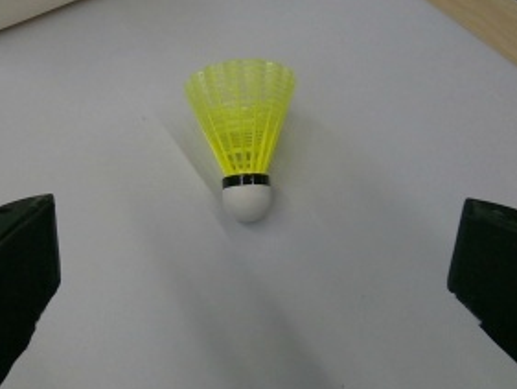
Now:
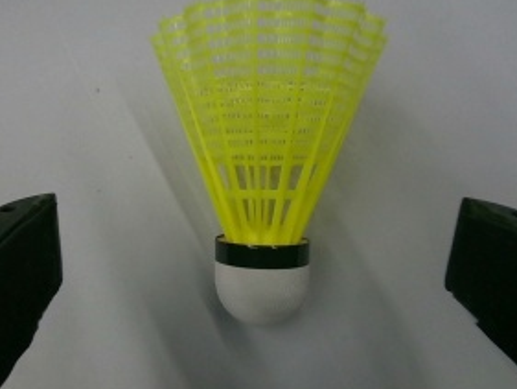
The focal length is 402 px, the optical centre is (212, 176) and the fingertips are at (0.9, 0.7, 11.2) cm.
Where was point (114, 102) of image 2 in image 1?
[155, 124]
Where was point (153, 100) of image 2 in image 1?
[178, 122]
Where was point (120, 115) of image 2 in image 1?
[160, 131]
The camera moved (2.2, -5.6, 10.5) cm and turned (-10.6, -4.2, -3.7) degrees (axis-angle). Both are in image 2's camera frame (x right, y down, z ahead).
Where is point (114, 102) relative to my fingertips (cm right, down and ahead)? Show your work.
Same point in image 1: (155, 124)
Lens distortion: small
Without the rotation = (155, 124) rotated by (10.6, 4.2, 3.7) degrees = (189, 44)
Disparity in x = 189 − 114 = 75 px
Pixels from centre = 189 − 212 = -23 px
Depth = (focal length × move right − pixels from centre × move ahead) ÷ disparity = (402 × 2.2 − (-23) × 10.5) ÷ 75 = (884.4 − (-241.5)) ÷ 75 = 1125.9 ÷ 75 = 15.0 cm
Right of the camera = (x − centre x) × depth ÷ focal length = (114 − 212) × 15.0 ÷ 402 = -3.7 cm
Down from the camera = (y − centre y) × depth ÷ focal length = (102 − 176) × 15.0 ÷ 402 = -2.8 cm
Offset = (right, down, depth) − fingertips = (-3.7, -2.8, 15.0) − (0.9, 0.7, 11.2) = (-4.6, -3.5, 3.8) cm
Would closing now pinch that exact spot? no
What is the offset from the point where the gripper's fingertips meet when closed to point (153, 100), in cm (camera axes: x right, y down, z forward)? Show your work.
Same point in image 1: (178, 122)
Lens distortion: small
Without the rotation = (178, 122) rotated by (10.6, 4.2, 3.7) degrees = (213, 43)
Disparity in x = 213 − 153 = 60 px
Pixels from centre = 213 − 212 = 1 px
Depth = (focal length × move right − pixels from centre × move ahead) ÷ disparity = (402 × 2.2 − 1 × 10.5) ÷ 60 = (884.4 − 10.5) ÷ 60 = 873.9 ÷ 60 = 14.6 cm
Right of the camera = (x − centre x) × depth ÷ focal length = (153 − 212) × 14.6 ÷ 402 = -2.1 cm
Down from the camera = (y − centre y) × depth ÷ focal length = (100 − 176) × 14.6 ÷ 402 = -2.8 cm
Offset = (right, down, depth) − fingertips = (-2.1, -2.8, 14.6) − (0.9, 0.7, 11.2) = (-3.0, -3.5, 3.4) cm
Would closing now pinch that exact spot? no
